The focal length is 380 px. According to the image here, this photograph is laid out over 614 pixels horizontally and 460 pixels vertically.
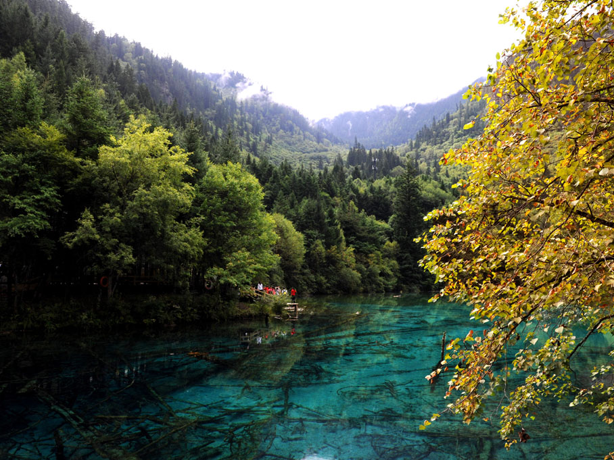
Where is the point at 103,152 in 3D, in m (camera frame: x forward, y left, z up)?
(26.50, 14.03, 5.33)

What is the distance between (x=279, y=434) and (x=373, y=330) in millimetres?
19242

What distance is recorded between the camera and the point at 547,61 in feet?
10.9

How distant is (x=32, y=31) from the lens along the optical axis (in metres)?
75.8

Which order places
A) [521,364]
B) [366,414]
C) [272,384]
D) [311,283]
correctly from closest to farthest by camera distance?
[521,364]
[366,414]
[272,384]
[311,283]

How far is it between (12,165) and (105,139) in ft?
23.1

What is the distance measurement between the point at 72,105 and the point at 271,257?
19821 mm

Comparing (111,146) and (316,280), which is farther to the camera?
(316,280)

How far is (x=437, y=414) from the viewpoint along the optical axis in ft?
14.2

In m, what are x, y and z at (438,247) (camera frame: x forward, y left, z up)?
(5.02, -1.78, -0.24)

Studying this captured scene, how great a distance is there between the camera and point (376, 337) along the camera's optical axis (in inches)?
1035

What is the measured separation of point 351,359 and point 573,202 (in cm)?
1870

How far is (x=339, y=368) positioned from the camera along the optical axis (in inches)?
717

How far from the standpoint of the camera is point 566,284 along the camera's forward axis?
3.32 metres

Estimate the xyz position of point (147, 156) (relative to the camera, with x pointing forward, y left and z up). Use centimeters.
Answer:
(2849, 1186, 550)

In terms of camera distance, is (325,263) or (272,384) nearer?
(272,384)

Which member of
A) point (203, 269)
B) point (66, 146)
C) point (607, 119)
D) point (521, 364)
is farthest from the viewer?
point (203, 269)

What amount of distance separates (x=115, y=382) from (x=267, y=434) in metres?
7.86

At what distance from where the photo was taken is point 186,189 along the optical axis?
29.8 m

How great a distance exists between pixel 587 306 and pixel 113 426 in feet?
40.3

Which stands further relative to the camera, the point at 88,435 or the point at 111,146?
the point at 111,146

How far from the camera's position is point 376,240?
258ft

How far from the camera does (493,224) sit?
4.81m
